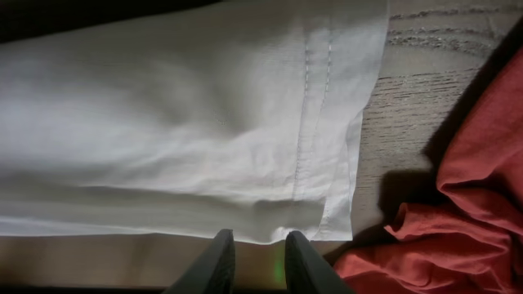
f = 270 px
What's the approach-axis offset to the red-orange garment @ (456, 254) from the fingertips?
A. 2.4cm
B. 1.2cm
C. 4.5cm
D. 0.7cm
C. 4.5cm

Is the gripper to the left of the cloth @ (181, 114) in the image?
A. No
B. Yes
A. No

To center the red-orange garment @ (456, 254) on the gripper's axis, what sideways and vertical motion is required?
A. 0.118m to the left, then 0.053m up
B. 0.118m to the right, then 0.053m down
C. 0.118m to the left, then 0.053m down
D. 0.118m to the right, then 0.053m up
B. 0.118m to the right, then 0.053m down

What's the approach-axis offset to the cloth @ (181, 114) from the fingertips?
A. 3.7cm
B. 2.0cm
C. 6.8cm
A. 3.7cm

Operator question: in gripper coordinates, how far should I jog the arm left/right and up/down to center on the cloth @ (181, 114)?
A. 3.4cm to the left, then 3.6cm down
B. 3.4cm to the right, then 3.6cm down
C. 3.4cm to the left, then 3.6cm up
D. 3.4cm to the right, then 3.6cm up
C. 3.4cm to the left, then 3.6cm up

